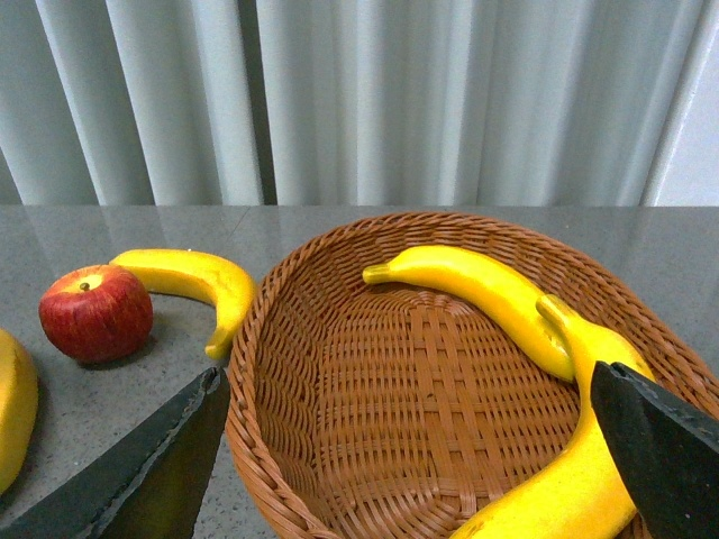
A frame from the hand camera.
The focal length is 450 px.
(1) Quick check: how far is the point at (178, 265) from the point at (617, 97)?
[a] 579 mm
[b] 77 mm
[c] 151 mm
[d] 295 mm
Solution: a
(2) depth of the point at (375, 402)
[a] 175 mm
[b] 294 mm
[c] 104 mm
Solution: b
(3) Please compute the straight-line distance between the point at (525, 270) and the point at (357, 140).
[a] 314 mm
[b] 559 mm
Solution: a
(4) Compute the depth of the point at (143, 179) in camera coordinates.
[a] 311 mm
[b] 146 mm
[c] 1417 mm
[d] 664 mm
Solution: d
